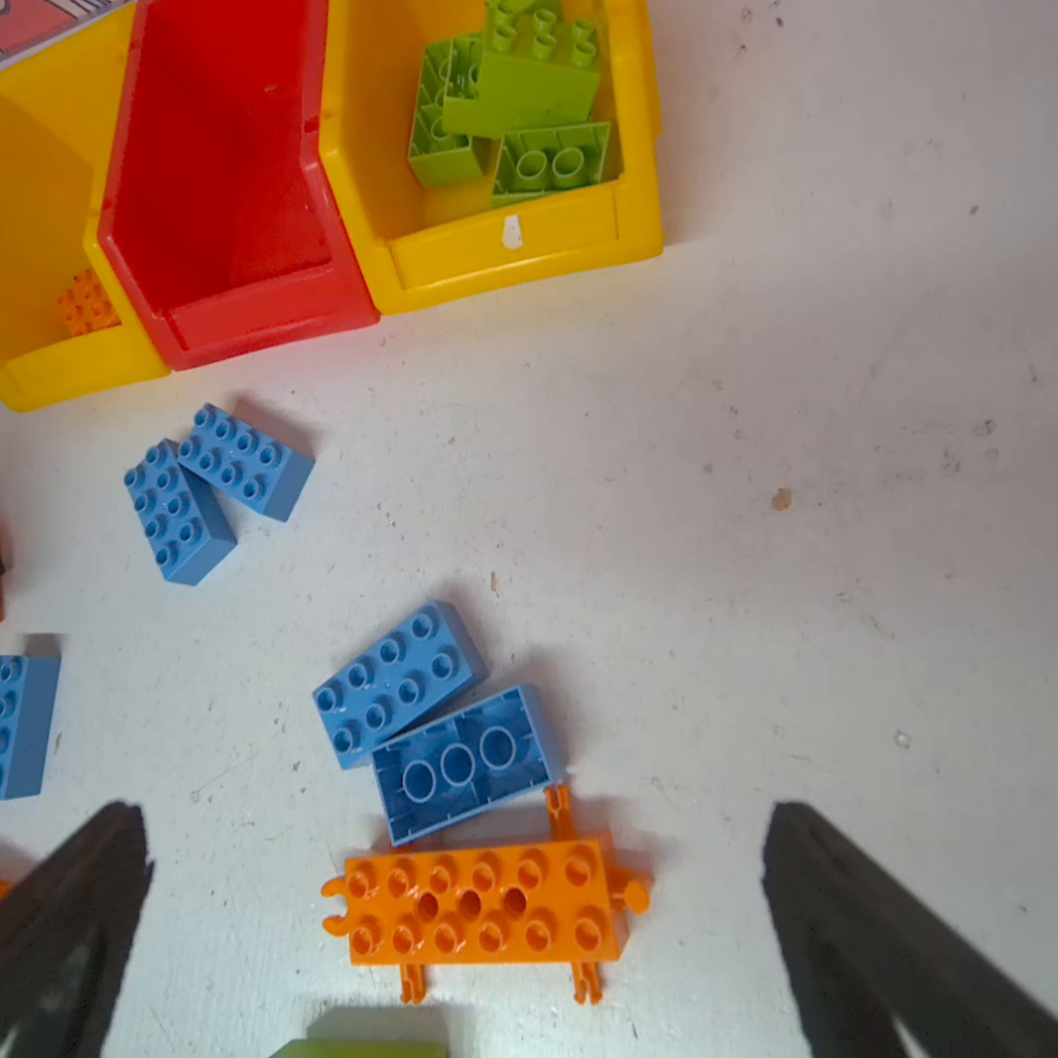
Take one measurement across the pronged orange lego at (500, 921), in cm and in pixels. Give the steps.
Actual size ≈ 9.3 cm
Opposite edges: (378, 965), (633, 874)
Size in the image = sqrt((633 - 378)^2 + (965 - 874)^2) = 271 px
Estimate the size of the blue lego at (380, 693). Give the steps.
Actual size ≈ 6.7 cm
Opposite edges: (327, 732), (467, 632)
Size in the image = sqrt((467 - 327)^2 + (732 - 632)^2) = 172 px
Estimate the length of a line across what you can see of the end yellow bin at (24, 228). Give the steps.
Actual size ≈ 18.6 cm
Opposite edges: (25, 61), (56, 402)
Size in the image = sqrt((56 - 25)^2 + (402 - 61)^2) = 342 px
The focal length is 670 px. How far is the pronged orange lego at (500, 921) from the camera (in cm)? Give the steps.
Distance from the camera = focal length * actual size / size in the image = 670 * 9.3 / 271 = 23.0 cm
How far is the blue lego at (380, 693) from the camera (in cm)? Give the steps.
Distance from the camera = focal length * actual size / size in the image = 670 * 6.7 / 172 = 26.1 cm
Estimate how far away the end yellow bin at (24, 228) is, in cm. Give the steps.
Distance from the camera = focal length * actual size / size in the image = 670 * 18.6 / 342 = 36.4 cm
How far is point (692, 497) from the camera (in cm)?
25.3
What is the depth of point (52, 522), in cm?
38.4
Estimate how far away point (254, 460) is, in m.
0.31
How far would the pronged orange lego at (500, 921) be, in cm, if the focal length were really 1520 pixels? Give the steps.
Distance from the camera = focal length * actual size / size in the image = 1520 * 9.3 / 271 = 52.2 cm
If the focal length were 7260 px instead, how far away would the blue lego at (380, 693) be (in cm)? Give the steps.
Distance from the camera = focal length * actual size / size in the image = 7260 * 6.7 / 172 = 282.8 cm
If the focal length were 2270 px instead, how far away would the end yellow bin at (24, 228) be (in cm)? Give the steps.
Distance from the camera = focal length * actual size / size in the image = 2270 * 18.6 / 342 = 123.5 cm
